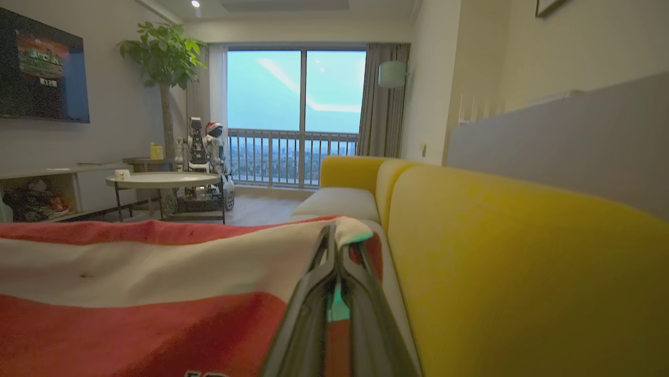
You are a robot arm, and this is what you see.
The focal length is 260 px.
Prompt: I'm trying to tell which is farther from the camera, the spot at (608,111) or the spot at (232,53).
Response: the spot at (232,53)

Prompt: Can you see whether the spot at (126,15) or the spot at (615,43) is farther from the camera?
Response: the spot at (126,15)

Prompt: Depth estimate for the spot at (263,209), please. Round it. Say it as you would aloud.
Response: ten feet

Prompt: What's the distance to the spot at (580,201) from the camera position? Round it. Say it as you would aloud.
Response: one foot

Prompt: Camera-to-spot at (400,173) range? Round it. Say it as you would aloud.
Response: five feet

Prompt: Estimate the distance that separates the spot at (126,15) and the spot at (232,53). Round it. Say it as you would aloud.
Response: five feet

